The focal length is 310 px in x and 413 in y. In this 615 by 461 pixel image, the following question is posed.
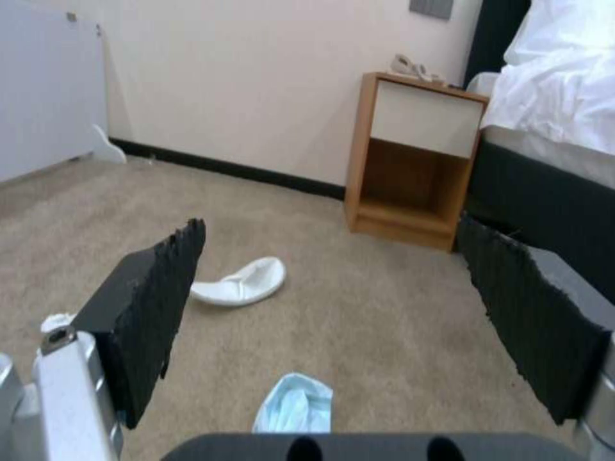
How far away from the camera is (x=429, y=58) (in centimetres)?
128.3

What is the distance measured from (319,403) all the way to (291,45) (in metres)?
1.111

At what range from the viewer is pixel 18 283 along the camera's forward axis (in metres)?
0.643

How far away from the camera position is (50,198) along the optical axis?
3.166 feet

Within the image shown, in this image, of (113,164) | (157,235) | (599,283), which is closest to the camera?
(599,283)

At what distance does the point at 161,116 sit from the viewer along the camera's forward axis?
4.574 feet

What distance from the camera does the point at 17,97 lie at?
3.158ft

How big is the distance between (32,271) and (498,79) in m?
1.336

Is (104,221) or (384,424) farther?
(104,221)

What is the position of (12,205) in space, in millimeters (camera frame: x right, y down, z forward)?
(-845, -55, 888)

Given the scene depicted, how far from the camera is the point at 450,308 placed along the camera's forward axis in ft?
2.836

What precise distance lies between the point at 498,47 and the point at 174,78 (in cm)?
129.9

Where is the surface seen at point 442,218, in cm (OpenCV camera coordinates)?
(53.6, -3.9, 125.0)

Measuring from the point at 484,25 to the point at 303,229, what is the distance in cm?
89.4

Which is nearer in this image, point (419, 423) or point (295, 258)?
point (419, 423)

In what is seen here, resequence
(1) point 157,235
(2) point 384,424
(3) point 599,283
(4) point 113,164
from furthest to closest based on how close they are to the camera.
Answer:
(4) point 113,164, (1) point 157,235, (3) point 599,283, (2) point 384,424

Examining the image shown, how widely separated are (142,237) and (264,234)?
357mm

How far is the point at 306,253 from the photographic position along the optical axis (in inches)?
38.52

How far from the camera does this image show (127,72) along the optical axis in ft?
4.407

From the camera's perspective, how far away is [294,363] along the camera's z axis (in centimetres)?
60.6

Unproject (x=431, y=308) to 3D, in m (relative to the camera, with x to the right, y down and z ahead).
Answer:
(0.334, 0.159, 0.848)

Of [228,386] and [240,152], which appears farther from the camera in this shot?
[240,152]

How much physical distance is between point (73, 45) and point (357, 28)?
3.556 feet
